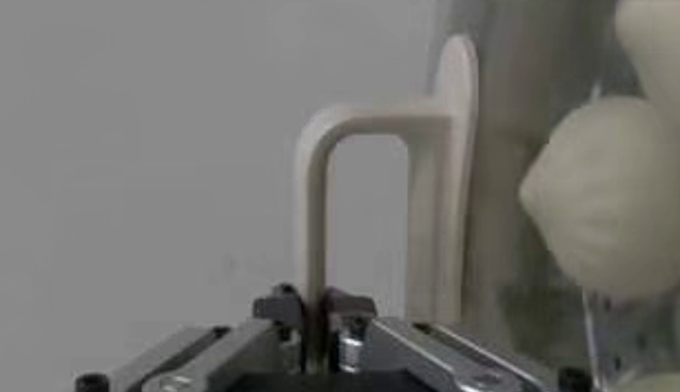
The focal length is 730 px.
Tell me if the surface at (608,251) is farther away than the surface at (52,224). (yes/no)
No.
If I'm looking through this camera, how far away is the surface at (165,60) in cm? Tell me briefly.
Depth: 49.7 cm.
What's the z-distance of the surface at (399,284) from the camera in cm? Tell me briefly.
Roughly 54.2 cm.
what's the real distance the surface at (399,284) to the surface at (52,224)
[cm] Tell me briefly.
Roughly 25.5 cm in a straight line.
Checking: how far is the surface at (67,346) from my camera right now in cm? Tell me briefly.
Roughly 52.6 cm.
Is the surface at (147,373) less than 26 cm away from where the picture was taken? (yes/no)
Yes.
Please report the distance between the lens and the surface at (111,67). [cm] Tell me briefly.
That's 49.5 cm.
